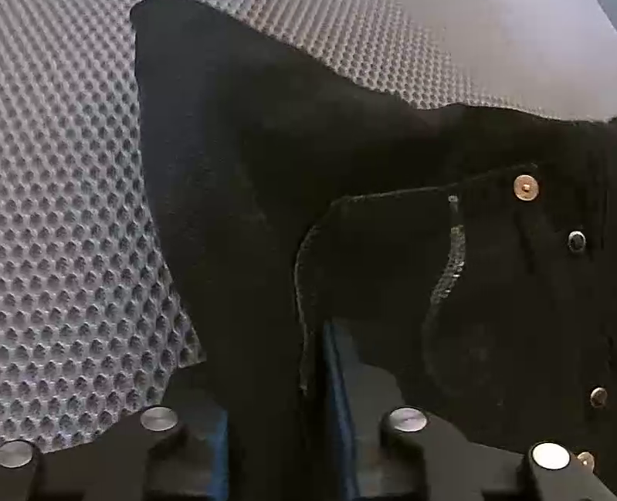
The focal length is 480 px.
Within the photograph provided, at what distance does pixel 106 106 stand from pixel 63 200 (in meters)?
0.04

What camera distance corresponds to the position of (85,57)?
0.17 metres

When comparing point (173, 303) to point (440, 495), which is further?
point (173, 303)

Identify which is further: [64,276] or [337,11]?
[337,11]

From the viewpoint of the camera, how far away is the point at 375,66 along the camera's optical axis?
243 mm

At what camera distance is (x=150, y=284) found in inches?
5.97

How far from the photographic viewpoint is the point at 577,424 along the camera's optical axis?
157 millimetres

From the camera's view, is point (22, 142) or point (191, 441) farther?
point (22, 142)

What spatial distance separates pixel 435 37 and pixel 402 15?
26mm

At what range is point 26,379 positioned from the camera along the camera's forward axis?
0.407 ft

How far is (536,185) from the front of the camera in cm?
17.4

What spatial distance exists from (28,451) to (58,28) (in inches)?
7.03

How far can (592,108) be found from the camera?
0.34m

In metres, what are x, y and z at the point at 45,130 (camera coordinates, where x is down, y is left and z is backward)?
(-0.043, 0.098, -0.154)

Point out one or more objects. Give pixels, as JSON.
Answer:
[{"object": "black denim pants", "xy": [472, 221]}]

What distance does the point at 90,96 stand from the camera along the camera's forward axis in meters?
0.17

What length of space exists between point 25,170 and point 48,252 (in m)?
0.03

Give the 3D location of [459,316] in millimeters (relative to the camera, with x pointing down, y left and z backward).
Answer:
(24, -53, -162)
